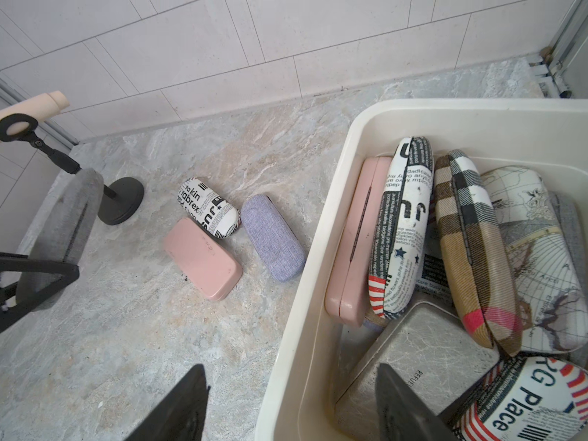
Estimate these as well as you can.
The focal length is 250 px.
how far the spot at pixel 391,186 from the spot at pixel 408,21
In inches, please.
15.6
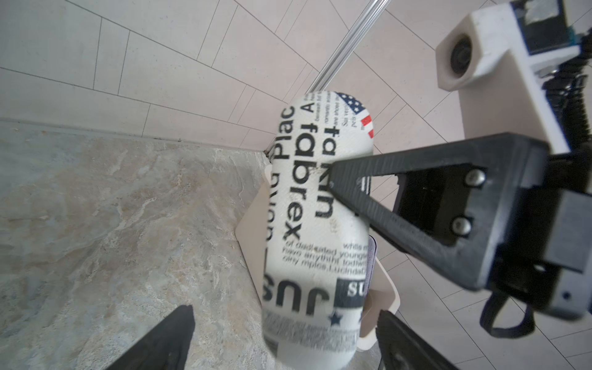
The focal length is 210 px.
how far the spot at pixel 338,55 from the spot at pixel 352,73
In inches, please.
2.8
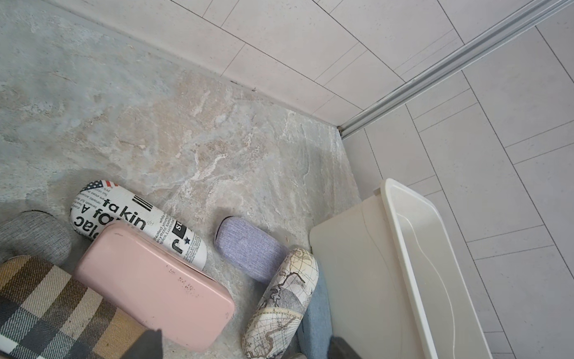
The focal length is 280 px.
how far the spot at pixel 179,324 from the spot at pixel 179,38
In inches, please.
16.3
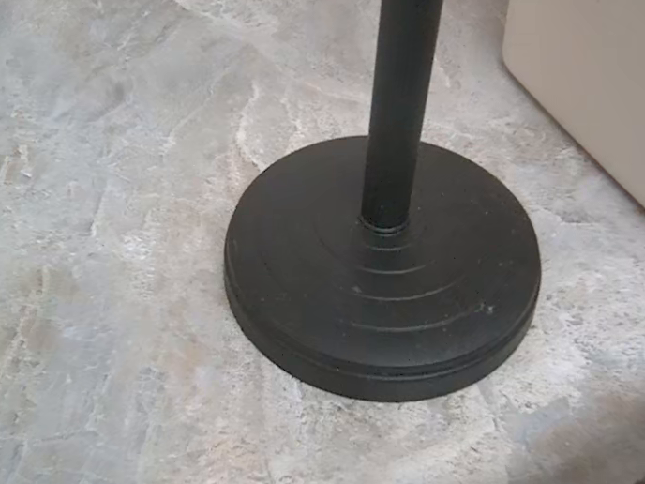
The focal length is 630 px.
how far the spot at pixel 462,299 from the spot at pixel 353,421
In inches, please.
2.0
